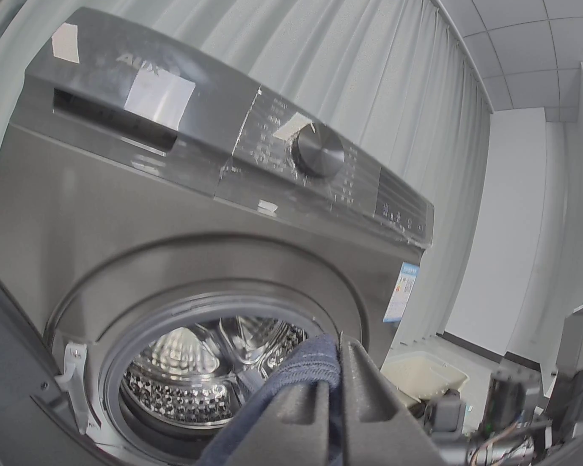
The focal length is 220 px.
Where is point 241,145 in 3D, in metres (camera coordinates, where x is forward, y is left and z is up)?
(0.185, 0.045, 0.076)

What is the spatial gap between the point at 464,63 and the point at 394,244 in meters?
2.55

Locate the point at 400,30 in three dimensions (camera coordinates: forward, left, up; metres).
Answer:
(0.942, -0.630, 1.292)

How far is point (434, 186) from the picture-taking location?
1.31 metres

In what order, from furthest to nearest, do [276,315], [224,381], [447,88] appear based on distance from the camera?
[447,88], [224,381], [276,315]

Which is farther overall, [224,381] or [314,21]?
[314,21]

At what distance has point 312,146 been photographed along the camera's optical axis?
20.8 centimetres

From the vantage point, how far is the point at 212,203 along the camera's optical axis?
0.629 feet

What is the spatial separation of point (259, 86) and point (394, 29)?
1.47 m

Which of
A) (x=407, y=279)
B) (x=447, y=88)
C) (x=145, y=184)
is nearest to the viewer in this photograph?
(x=145, y=184)

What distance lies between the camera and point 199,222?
0.19m

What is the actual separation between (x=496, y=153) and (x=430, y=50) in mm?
1584

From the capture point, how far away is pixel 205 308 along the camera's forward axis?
21.1 centimetres

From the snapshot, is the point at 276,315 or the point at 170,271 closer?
the point at 170,271

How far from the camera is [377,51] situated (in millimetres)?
899

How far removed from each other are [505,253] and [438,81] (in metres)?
1.78

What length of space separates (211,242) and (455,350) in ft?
8.01

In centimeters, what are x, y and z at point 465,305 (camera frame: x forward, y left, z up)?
(178.1, -177.0, -79.2)

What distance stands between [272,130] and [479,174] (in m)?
2.60

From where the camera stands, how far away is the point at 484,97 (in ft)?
5.59

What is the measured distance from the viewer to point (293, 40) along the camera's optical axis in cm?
69.9

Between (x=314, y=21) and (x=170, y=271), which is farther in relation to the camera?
(x=314, y=21)

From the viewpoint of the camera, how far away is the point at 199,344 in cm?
51.1
